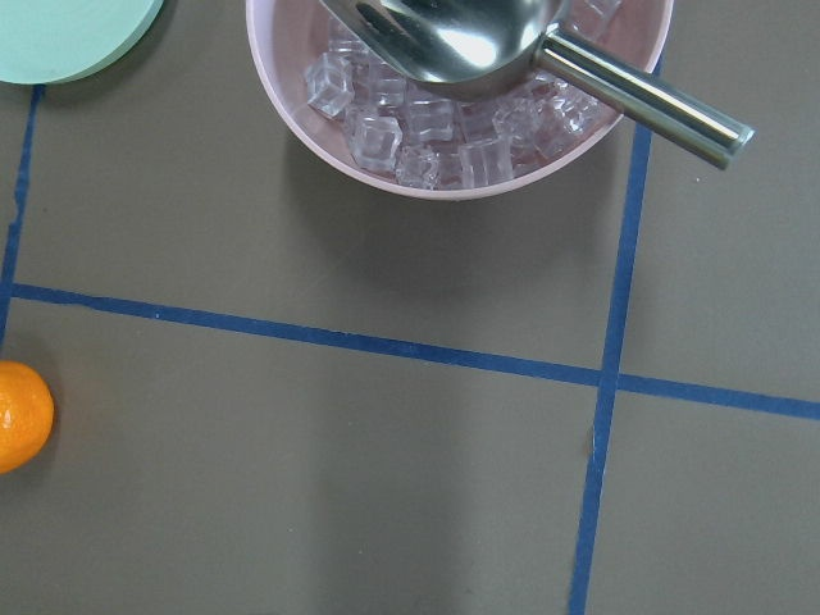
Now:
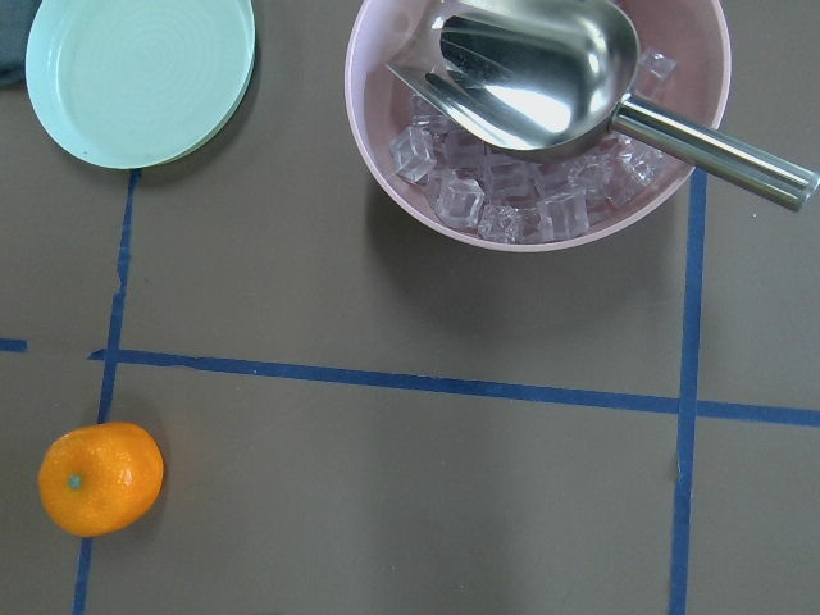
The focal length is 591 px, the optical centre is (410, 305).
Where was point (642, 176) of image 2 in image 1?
[574, 125]
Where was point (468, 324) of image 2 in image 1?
[386, 278]
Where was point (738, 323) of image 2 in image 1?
[670, 294]
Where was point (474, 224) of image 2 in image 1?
[391, 168]
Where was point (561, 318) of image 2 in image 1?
[485, 277]
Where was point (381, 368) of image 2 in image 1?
[291, 320]
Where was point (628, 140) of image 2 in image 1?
[563, 84]
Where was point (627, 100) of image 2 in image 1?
[552, 32]
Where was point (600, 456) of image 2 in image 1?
[513, 426]
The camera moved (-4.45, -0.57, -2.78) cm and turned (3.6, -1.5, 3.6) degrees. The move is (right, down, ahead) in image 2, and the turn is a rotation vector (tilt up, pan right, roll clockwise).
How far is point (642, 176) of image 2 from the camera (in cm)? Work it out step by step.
In image 1: (574, 125)
Lens distortion: small
With the camera's turn undone = (574, 125) rotated by (-3.6, 1.5, -3.6) degrees = (577, 153)
Disparity in x = 577 − 642 = -65 px
Pixels from centre = 577 − 410 = 167 px
Depth = (focal length × move right − pixels from centre × move ahead) / disparity = (591 × (-4.45) − 167 × (-2.78)) / (-65) = (-2629.95 − (-464.26)) / (-65) = -2165.69 / (-65) = 33.3 cm
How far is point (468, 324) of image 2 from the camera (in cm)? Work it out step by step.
In image 1: (386, 278)
Lens distortion: small
With the camera's turn undone = (386, 278) rotated by (-3.6, 1.5, -3.6) degrees = (401, 316)
Disparity in x = 401 − 468 = -67 px
Pixels from centre = 401 − 410 = -9 px
Depth = (focal length × move right − pixels from centre × move ahead) / disparity = (591 × (-4.45) − (-9) × (-2.78)) / (-67) = (-2629.95 − 25.02) / (-67) = -2654.97 / (-67) = 39.6 cm
